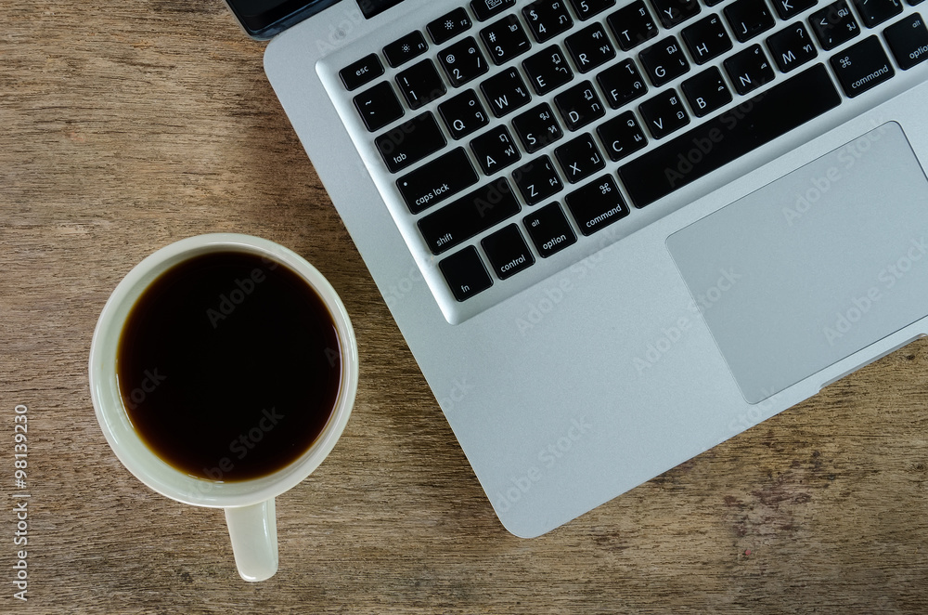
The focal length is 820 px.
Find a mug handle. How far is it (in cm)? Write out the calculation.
Position in the image: (254, 540)
Opposite edges: (251, 505), (258, 580)
Apparent size = sqrt((258 - 251)**2 + (580 - 505)**2) = 75 px
Physical size ~ 2.8 cm
Depth = focal length * physical size / apparent size = 820 * 2.8 / 75 = 30.6 cm
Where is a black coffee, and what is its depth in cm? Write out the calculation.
Position in the image: (229, 365)
Opposite edges: (224, 480), (235, 252)
Apparent size = sqrt((235 - 224)**2 + (480 - 252)**2) = 228 px
Physical size ~ 9.2 cm
Depth = focal length * physical size / apparent size = 820 * 9.2 / 228 = 33.1 cm
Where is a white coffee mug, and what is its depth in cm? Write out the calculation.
Position in the image: (187, 487)
Opposite edges: (174, 244), (260, 579)
Apparent size = sqrt((260 - 174)**2 + (579 - 244)**2) = 346 px
Physical size ~ 12.8 cm
Depth = focal length * physical size / apparent size = 820 * 12.8 / 346 = 30.3 cm
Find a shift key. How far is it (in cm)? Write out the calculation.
Position in the image: (469, 215)
Opposite edges: (425, 239), (511, 193)
Apparent size = sqrt((511 - 425)**2 + (239 - 193)**2) = 98 px
Physical size ~ 3.7 cm
Depth = focal length * physical size / apparent size = 820 * 3.7 / 98 = 31.0 cm
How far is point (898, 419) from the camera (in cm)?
38.0
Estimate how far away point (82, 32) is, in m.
0.350
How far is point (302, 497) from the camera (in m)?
0.369
